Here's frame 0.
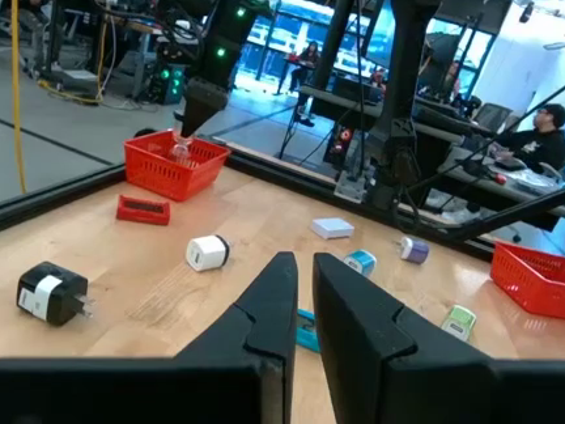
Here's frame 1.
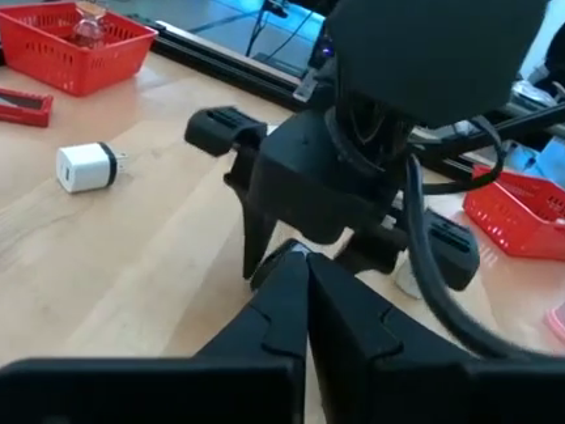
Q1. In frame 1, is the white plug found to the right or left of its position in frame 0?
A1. left

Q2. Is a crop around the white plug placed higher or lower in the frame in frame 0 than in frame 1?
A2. lower

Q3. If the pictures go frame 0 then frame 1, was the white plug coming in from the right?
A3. yes

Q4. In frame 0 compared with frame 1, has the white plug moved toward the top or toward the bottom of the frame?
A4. toward the bottom

